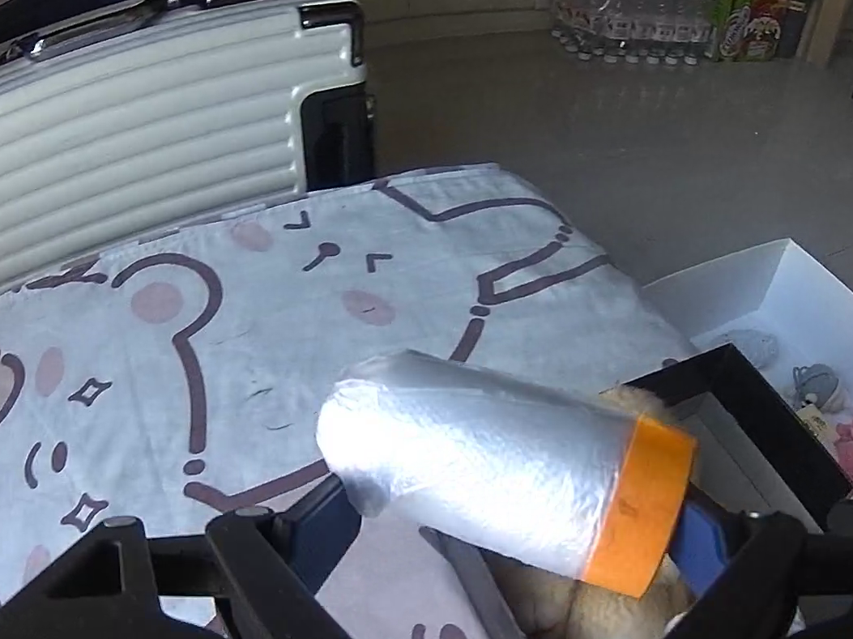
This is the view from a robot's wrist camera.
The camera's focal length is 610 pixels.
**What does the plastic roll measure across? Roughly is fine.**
4 centimetres.

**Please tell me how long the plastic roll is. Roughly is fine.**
8 centimetres.

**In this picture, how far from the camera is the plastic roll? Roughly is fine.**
12 centimetres.

